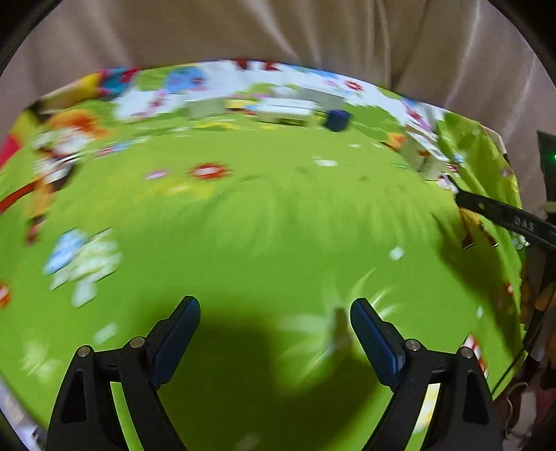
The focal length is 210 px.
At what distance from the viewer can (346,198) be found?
0.188 metres

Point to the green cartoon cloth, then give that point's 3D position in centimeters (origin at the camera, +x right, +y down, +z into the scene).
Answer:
[261, 226], at (-1.0, -1.0, 16.1)

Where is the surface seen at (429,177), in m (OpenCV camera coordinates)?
(0.213, -0.086, 0.229)

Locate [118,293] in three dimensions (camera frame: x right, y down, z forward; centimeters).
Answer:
(-10.8, 3.8, 11.7)

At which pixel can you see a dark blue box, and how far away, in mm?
(336, 119), 259 mm

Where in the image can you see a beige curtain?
(278, 31)

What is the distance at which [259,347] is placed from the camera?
110 mm

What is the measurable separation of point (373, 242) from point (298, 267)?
69 millimetres

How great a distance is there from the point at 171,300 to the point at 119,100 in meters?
0.477

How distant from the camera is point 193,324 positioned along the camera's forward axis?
9.7 centimetres

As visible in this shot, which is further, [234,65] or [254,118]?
[234,65]

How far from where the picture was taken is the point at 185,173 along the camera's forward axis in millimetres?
193

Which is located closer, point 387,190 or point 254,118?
point 387,190

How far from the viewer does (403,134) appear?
1.056 feet

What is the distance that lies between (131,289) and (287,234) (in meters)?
0.120

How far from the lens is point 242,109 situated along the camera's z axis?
306 mm

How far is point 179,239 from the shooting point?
0.148m

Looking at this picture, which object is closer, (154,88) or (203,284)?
(203,284)

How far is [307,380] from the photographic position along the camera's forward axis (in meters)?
0.100

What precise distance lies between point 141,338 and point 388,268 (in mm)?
163
